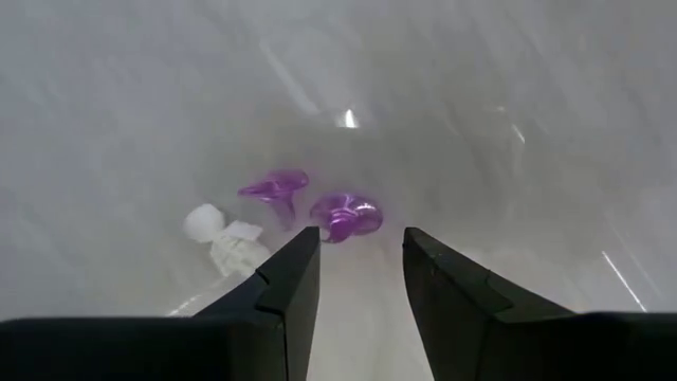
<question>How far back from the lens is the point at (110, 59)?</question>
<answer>0.121 m.</answer>
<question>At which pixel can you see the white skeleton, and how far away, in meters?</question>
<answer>(229, 242), 0.121 m</answer>
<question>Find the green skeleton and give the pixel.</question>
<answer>Not visible.</answer>
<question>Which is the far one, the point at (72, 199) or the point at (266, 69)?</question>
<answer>The point at (72, 199).</answer>
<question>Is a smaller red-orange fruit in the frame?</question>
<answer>No.</answer>
